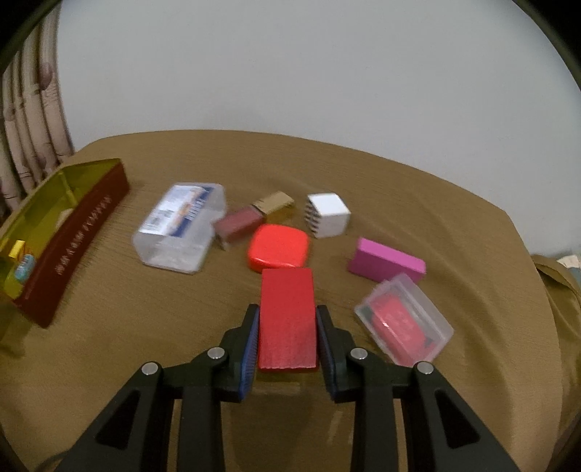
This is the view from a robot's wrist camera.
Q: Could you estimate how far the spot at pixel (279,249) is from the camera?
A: 0.182 m
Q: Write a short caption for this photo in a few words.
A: Robot gripper above small objects on a table
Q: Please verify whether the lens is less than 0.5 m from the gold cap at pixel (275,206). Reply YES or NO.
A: YES
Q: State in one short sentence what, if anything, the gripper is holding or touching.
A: The gripper appears to be holding a red rectangular block between its black fingers.
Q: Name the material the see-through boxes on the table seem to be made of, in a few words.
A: Clear plastic
